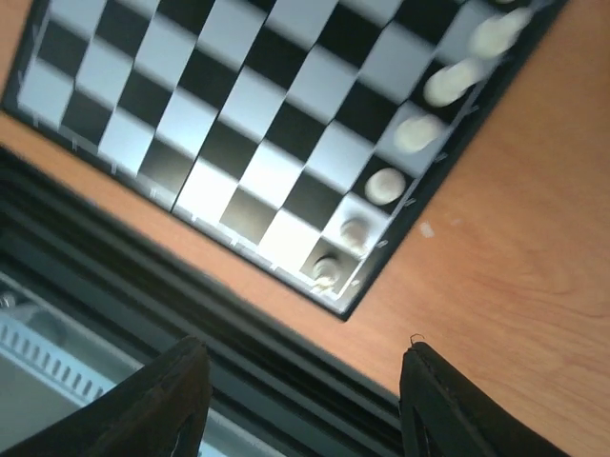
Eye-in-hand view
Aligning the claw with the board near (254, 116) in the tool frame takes 3.6 cm left and 3.3 cm up.
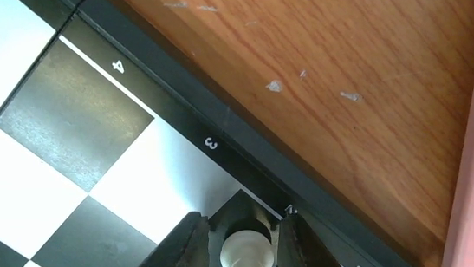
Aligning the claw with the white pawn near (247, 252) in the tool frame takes 0.0 cm right and 0.4 cm down.
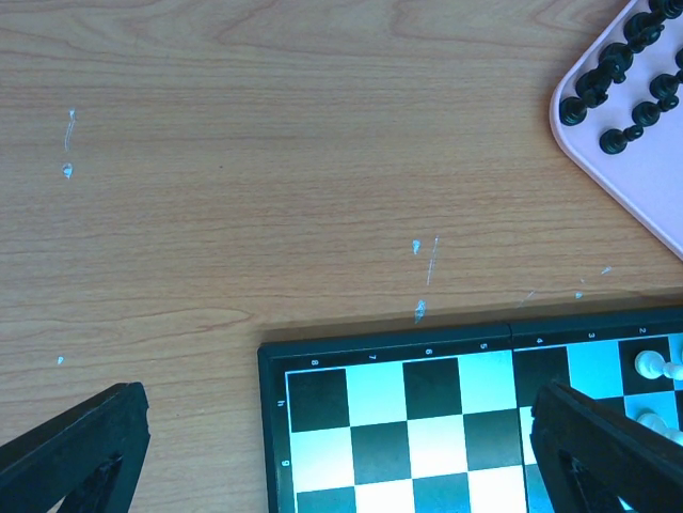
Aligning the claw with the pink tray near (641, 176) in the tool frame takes 18.9 cm right and 0.9 cm up.
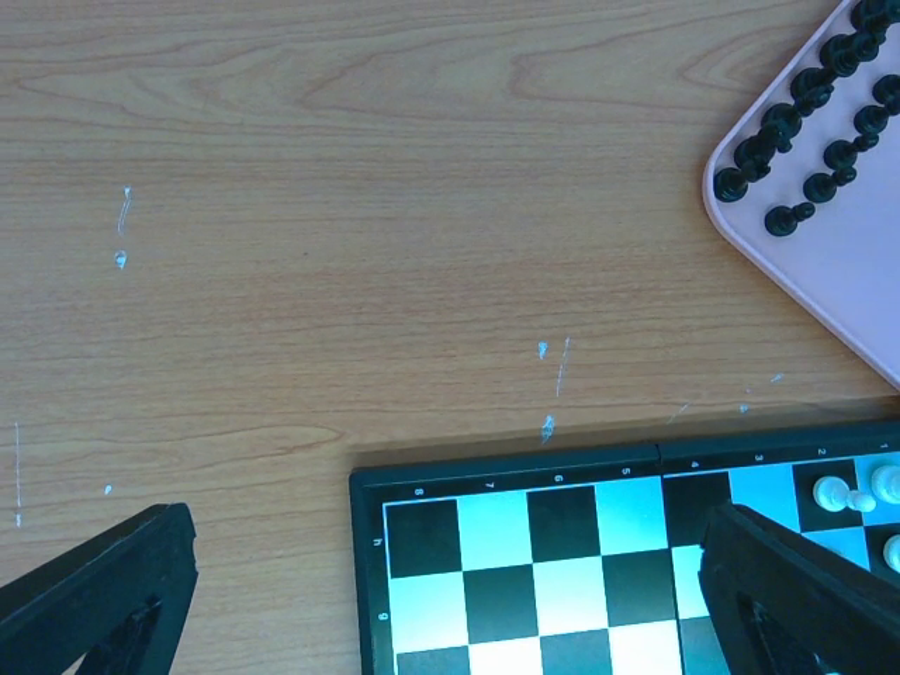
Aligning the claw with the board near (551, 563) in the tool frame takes 4.6 cm right and 12.1 cm down.
